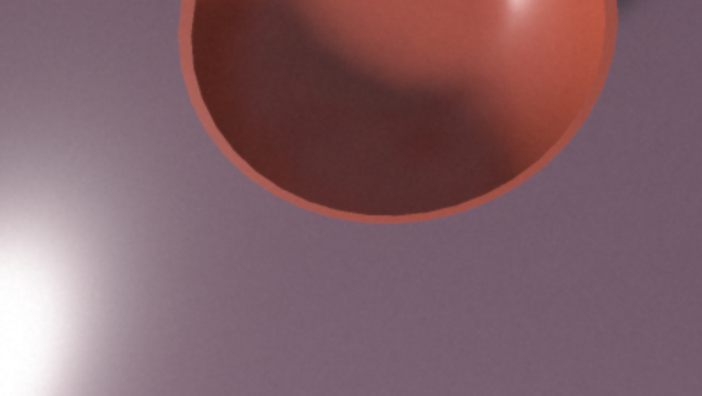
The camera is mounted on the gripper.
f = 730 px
What's the 3D distance the spot at pixel 176,351 to the bowl at 396,52 in centimetres? Leave out the unit.
15.5
How far into the scene is the spot at pixel 584,178, counting from the camera in centimetres? Leave out the unit.
23.9
Estimate the distance from the camera to the spot at pixel 176,351. Measure in centimetres. Leave out the unit.
28.8
What depth does the camera see the bowl at 396,52 at in centimetres? Leave out the unit.
20.2
How distant is the spot at pixel 198,42 from the spot at pixel 298,188 in centimetres? Leave out the unit.
5.1
I need the actual distance from the spot at pixel 584,178 to the spot at pixel 627,318, not the on-screen one. Measure in centimetres. Leave out the unit.
7.8
Estimate the real-world distance between the spot at pixel 425,314 and the spot at pixel 148,5. Measure in centimetres. Leave out the unit.
15.2
The spot at pixel 198,42 and the spot at pixel 298,188: which is further from the camera?
spot at pixel 298,188
